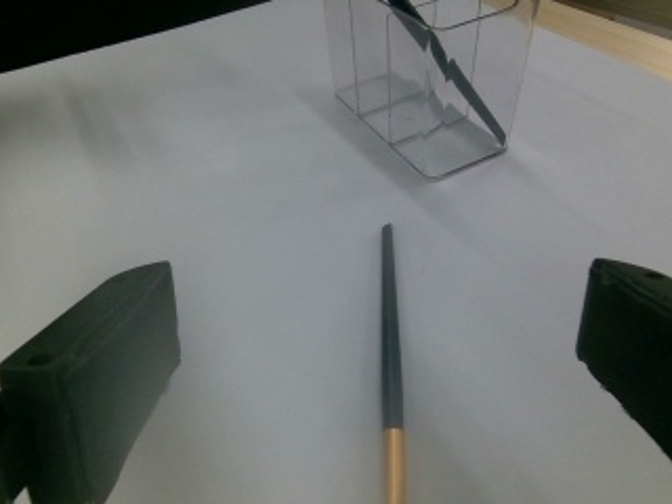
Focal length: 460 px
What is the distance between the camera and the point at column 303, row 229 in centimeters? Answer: 24.2 cm
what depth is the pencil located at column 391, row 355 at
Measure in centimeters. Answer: 18.1 cm
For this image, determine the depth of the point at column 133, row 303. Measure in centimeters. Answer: 6.7 cm
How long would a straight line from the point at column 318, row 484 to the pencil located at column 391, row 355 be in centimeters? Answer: 5.4 cm
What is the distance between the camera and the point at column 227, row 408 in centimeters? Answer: 17.9 cm
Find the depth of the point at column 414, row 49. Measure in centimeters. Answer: 21.6 cm
